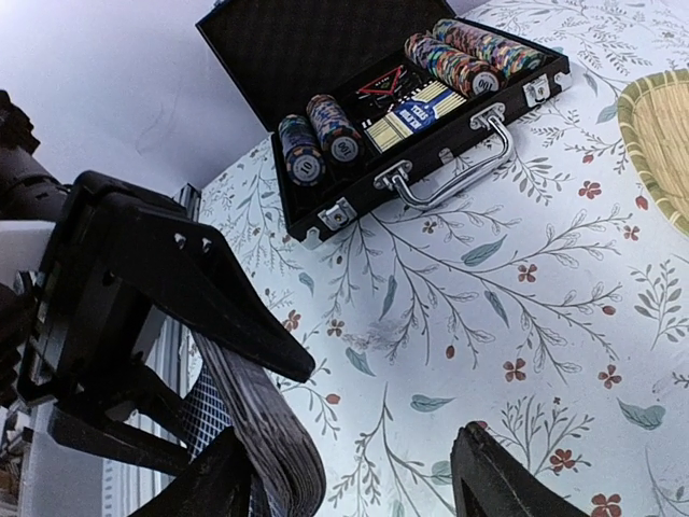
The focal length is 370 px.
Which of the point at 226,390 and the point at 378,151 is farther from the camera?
the point at 378,151

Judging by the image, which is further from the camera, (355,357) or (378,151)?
(378,151)

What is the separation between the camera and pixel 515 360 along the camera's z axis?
0.186 metres

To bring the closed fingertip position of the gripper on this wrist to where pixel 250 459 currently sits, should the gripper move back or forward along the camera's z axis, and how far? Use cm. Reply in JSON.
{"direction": "back", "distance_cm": 1.8}

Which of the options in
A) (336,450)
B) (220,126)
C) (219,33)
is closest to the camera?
(336,450)

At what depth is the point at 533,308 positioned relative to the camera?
0.196 metres

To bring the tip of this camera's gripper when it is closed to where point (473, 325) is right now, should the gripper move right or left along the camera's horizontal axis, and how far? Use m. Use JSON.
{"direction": "right", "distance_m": 0.076}

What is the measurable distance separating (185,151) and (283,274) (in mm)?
395

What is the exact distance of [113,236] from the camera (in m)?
0.098

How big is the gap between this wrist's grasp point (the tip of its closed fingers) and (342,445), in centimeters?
13.5

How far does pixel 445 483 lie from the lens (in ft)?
0.547

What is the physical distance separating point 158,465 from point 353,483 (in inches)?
4.96

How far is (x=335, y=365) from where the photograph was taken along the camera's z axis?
0.815 feet

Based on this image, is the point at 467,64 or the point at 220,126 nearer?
the point at 467,64

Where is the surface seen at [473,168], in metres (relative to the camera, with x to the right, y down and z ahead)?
(0.098, -0.068, 0.267)

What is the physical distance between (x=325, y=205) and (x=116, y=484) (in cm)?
37.1

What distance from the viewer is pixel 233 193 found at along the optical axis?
490mm

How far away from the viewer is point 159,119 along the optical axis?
53.5 centimetres

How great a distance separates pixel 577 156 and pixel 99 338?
1.021 ft

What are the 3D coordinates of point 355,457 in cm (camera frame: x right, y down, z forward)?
(0.6, 12.3, 20.2)

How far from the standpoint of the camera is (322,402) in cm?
23.7

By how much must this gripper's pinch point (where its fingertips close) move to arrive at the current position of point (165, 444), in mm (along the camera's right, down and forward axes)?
(-69, 18, 21)

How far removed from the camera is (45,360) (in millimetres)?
97

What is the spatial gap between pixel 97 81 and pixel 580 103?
66.1 cm

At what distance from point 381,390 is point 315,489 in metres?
0.142

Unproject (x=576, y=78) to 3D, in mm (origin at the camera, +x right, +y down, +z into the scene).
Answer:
(219, -169, 273)

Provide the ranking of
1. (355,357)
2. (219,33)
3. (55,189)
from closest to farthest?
(55,189)
(355,357)
(219,33)
